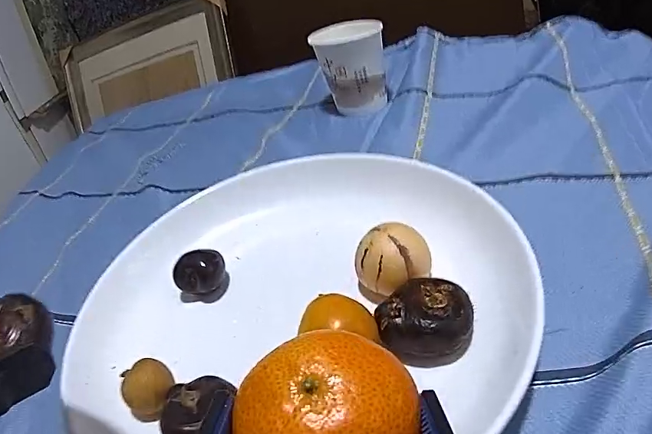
Question: In the robot's view, is the dark wrinkled brown fruit at (424, 323) wider than 2.5 cm?
Answer: Yes

Question: If the robot picked up the blue checked cloth at (599, 146), would it need to carry it left or right to reach the white plate at (288, 226)?
Answer: Left

Question: With the dark wrinkled brown fruit at (424, 323) as the goal, is the required motion of the blue checked cloth at (599, 146) to the left or to the right in the image?
Answer: Left

Question: Which way along the image's horizontal axis does the dark wrinkled brown fruit at (424, 323) need to go to meet the tan-orange fruit at (326, 412)? Reply with left or right.
Answer: Left

Question: If the tan-orange fruit at (326, 412) stays put, does the white plate at (288, 226) need a nudge closer to the camera or farther from the camera to meet it?
Answer: Closer

